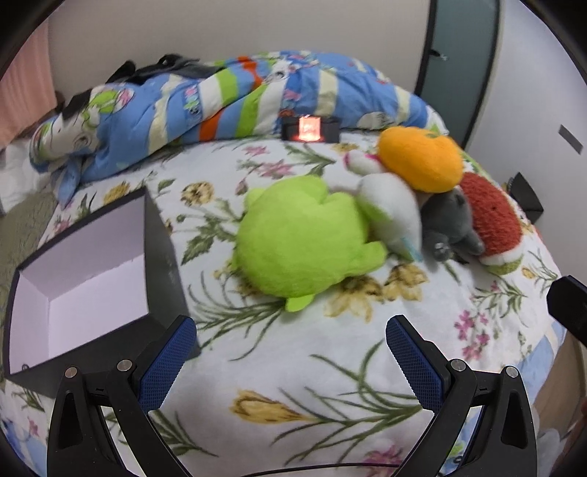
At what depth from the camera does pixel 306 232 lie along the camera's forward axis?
0.826ft

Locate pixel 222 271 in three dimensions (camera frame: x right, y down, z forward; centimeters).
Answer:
(-9.8, 3.1, 31.0)

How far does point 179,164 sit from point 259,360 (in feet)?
1.64

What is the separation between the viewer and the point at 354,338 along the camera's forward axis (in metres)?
0.25

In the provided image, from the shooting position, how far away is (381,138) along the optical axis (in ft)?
0.97

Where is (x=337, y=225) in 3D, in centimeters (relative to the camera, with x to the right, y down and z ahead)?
(5.3, -2.8, 25.9)

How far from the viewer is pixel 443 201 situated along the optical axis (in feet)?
0.96

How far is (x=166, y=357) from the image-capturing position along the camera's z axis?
0.08 meters

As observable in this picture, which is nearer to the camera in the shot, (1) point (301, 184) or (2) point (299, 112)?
(1) point (301, 184)

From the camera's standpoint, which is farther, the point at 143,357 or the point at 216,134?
the point at 216,134

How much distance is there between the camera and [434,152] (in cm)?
24.3

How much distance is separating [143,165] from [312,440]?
2.303ft

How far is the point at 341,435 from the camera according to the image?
181mm

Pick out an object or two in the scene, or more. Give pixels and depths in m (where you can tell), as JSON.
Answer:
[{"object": "dark door", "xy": [462, 62]}, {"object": "rolled striped blue duvet", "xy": [228, 102], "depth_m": 0.495}, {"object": "glowing red screen", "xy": [309, 128], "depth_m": 0.547}]

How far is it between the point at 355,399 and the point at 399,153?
317 mm

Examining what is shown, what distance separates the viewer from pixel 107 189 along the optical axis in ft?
1.46

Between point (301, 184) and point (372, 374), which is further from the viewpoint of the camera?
point (301, 184)

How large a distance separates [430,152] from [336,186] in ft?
0.69
